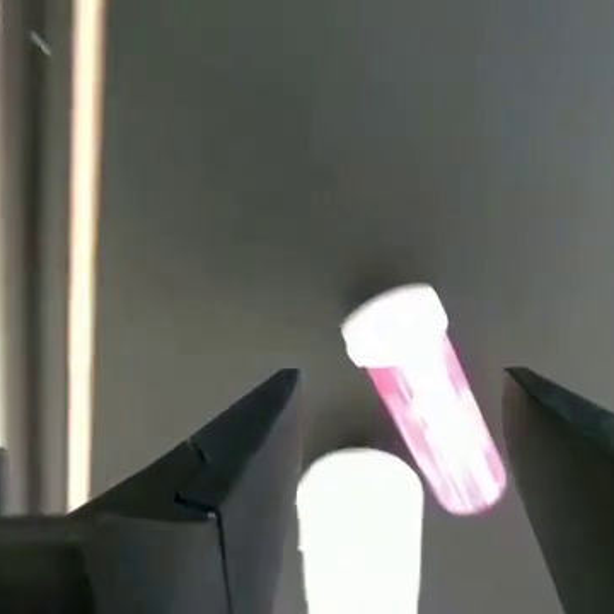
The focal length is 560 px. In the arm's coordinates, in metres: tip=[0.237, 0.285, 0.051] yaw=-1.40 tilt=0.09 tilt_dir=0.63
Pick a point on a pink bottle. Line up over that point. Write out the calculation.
Pink bottle: pixel (396, 326)
Where the gripper would land: (410, 346)
Offset right in the picture ≈ -0.003 m
Offset up in the picture ≈ 0.005 m
Picture right, in the arm's axes = (cos(yaw), sin(yaw)) = (cos(-1.40), sin(-1.40)) = (0.170, -0.985)
Picture up, in the arm's axes = (-sin(yaw), cos(yaw)) = (0.985, 0.170)
Move = offset right · picture right + offset up · picture up = -0.003 · (0.170, -0.985) + 0.005 · (0.985, 0.170) = (0.004, 0.004) m
Target = tip + move = (0.237, 0.285) + (0.004, 0.004) = (0.241, 0.289) m
Distance to move = √(0.004² + 0.004²) = 0.006 m
Lined up to begin with (within 0.02 m)? 0.006 < 0.02, so yes
